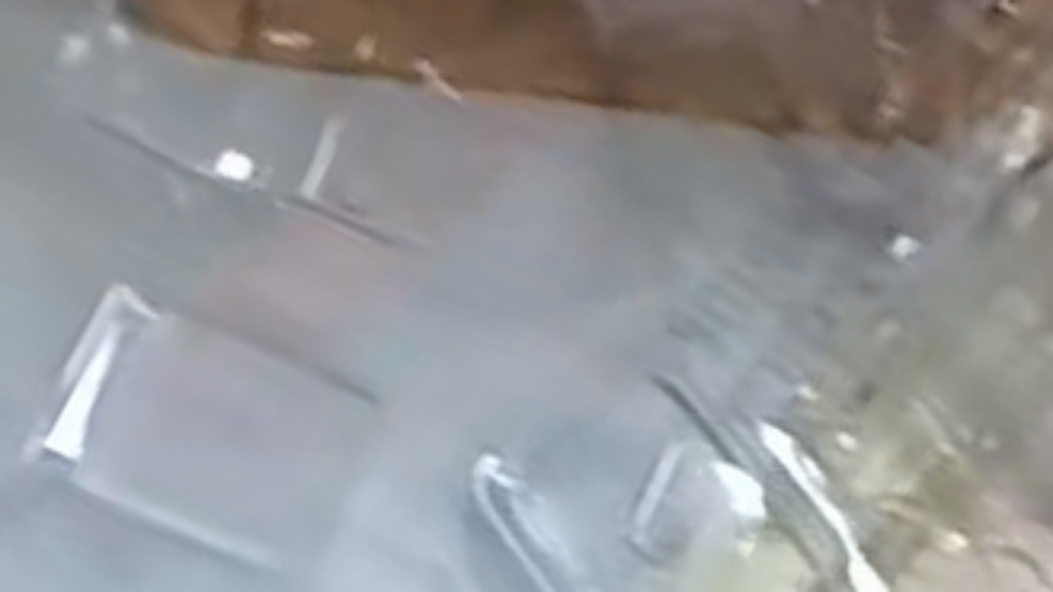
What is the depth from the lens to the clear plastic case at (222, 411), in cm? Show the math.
Opposite edges: (61, 370), (345, 494)
Physical size across the view ≈ 7.7 cm
Size in the image = √((345 - 61)² + (494 - 370)²) = 310 px
Focal length ≈ 2190 px
Distance = focal length · physical size / size in the image = 2190 · 7.7 / 310 = 54.4 cm
